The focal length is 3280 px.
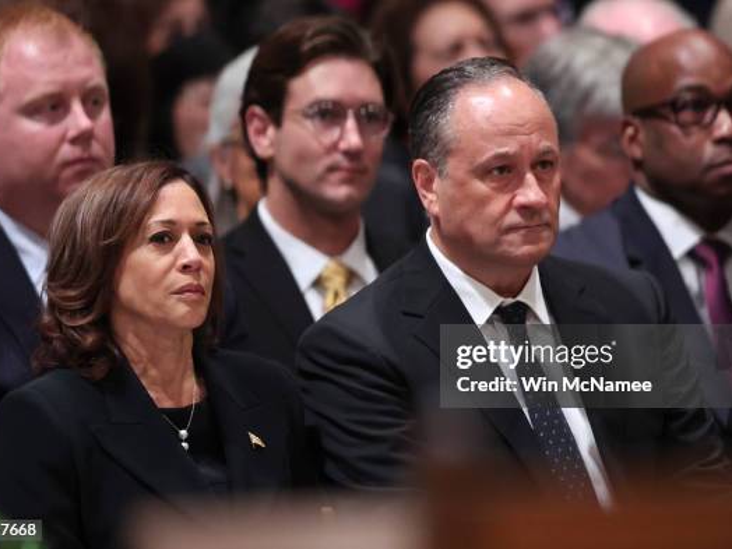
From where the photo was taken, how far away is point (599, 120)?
11094 mm

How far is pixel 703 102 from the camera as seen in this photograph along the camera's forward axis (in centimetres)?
969

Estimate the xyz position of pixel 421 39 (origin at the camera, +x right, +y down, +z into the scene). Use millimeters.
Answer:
(207, -882, 12313)

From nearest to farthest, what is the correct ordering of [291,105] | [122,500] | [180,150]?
1. [122,500]
2. [291,105]
3. [180,150]

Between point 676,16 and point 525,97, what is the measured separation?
6.36 m

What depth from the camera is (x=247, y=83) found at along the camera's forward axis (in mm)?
9883

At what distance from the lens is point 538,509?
11.4 feet

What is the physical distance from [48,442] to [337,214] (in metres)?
2.79

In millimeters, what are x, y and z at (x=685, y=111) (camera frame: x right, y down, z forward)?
(944, -484, 9696)

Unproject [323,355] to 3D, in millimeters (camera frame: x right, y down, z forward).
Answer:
(-99, 187, 7582)

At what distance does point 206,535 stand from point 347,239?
6031 millimetres

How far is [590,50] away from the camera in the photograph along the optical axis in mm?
11368

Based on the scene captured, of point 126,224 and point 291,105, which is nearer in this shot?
point 126,224

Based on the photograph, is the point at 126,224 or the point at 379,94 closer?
the point at 126,224

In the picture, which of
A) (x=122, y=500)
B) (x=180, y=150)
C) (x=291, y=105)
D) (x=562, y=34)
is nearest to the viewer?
(x=122, y=500)

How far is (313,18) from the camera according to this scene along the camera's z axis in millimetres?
9851

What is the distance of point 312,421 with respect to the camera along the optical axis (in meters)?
7.66

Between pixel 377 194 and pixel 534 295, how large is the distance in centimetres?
345

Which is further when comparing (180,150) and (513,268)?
(180,150)

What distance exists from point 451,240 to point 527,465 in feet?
2.41

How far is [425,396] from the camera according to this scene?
7164mm

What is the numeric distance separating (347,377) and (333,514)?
2.13m

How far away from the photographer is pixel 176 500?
6.85m
